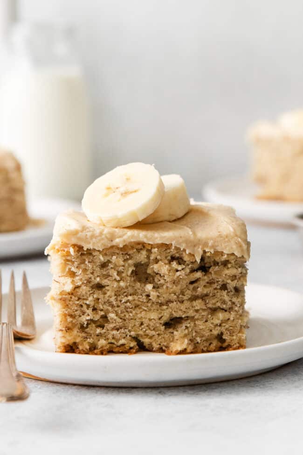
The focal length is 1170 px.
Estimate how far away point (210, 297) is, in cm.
43.1
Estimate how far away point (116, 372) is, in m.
0.389
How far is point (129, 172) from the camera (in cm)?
44.2
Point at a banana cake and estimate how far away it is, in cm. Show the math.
Location: (149, 275)
Edges: (54, 276), (245, 274)
Size in the image = √((245 - 54)² + (276 - 274)²) = 191 px
Real size ≈ 7.0 cm
Depth = focal length × real size / size in the image = 1170 × 7.0 / 191 = 42.9 cm
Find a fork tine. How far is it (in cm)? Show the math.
Location: (27, 307)
Edges: (23, 271), (33, 334)
Size in the image = √((33 - 23)² + (334 - 271)²) = 64 px
Real size ≈ 2.5 cm
Depth = focal length × real size / size in the image = 1170 × 2.5 / 64 = 45.7 cm
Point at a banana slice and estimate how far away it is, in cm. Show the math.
Location: (124, 195)
Edges: (85, 212), (160, 179)
Size in the image = √((160 - 85)² + (212 - 179)²) = 82 px
Real size ≈ 3.0 cm
Depth = focal length × real size / size in the image = 1170 × 3.0 / 82 = 42.8 cm
